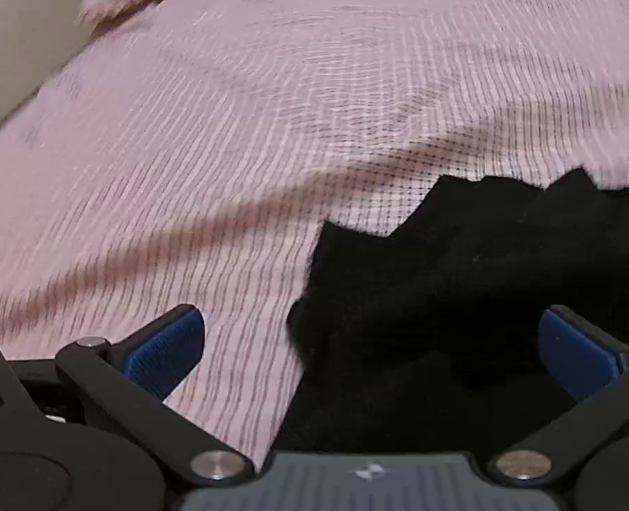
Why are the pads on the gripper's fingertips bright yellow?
They aren't yellow; they're blue.

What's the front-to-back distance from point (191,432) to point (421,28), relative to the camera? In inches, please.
19.6 inches

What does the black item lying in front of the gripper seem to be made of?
Soft fabric

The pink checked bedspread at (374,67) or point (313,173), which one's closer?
point (313,173)

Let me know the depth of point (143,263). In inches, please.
13.6 inches

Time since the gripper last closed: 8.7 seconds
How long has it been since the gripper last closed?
It has been 8.7 seconds since the gripper last closed.

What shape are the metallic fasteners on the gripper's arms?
Round

